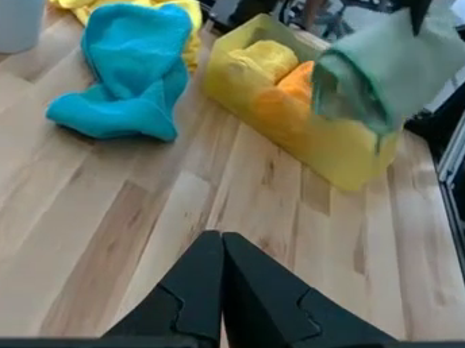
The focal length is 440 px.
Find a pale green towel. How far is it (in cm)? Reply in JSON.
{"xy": [384, 70], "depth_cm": 44.7}
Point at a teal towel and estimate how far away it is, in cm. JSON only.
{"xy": [135, 34], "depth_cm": 52.1}
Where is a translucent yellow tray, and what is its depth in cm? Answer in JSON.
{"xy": [334, 145], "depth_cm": 52.1}
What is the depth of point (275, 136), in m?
0.552
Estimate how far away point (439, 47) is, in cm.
46.1
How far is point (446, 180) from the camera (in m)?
0.660
